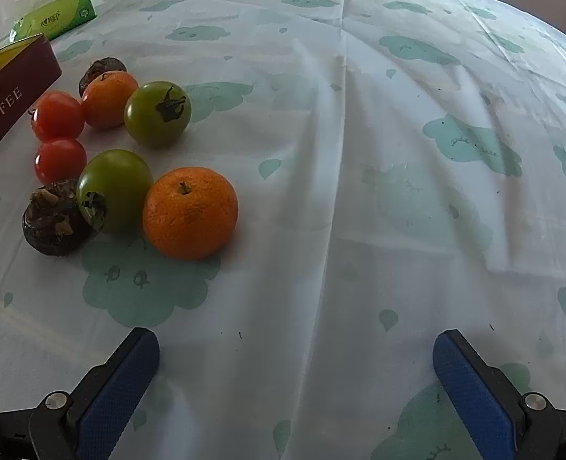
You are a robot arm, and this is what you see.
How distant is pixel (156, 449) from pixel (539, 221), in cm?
20.9 centimeters

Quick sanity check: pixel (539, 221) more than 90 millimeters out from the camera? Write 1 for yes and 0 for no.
1

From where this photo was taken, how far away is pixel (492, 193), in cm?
14.4 centimeters

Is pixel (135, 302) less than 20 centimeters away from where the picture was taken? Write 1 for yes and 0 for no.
1

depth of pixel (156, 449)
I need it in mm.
90 millimeters

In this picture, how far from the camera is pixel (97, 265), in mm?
132 millimeters

